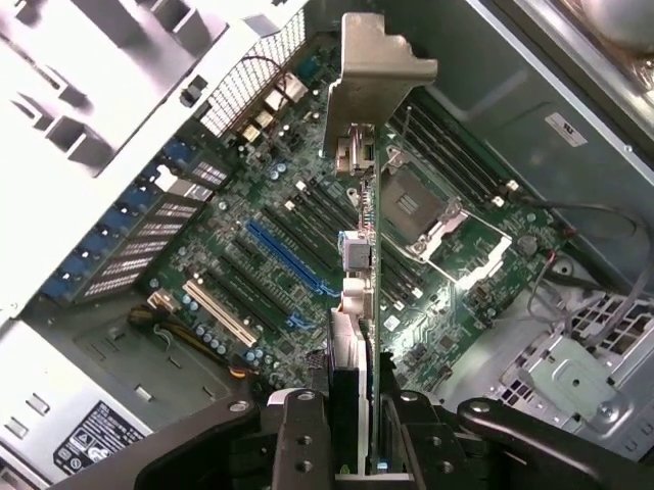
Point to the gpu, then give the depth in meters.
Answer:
(369,254), 0.142 meters

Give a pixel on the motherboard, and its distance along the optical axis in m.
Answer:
[296, 195], 0.373 m

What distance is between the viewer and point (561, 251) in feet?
1.34

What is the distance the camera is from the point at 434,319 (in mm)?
395

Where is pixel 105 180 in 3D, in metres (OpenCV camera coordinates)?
(-0.130, -0.041, 0.235)

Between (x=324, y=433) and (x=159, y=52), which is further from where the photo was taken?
(x=159, y=52)

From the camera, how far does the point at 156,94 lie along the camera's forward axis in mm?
394

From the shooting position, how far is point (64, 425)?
247 mm

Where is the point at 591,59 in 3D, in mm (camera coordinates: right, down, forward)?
(275, -198, 413)

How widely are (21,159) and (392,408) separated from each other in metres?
0.45

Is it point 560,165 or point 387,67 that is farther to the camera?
point 560,165

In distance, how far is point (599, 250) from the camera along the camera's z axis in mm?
387

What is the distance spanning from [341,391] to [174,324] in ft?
0.94

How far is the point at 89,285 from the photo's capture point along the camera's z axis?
288mm

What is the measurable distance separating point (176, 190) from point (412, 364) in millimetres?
271

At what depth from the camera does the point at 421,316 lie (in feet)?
1.29

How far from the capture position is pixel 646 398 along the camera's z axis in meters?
0.33

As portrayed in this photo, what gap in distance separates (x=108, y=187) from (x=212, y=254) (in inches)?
6.24

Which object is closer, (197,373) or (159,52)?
(197,373)

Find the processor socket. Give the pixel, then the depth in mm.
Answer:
(424, 209), 388 mm
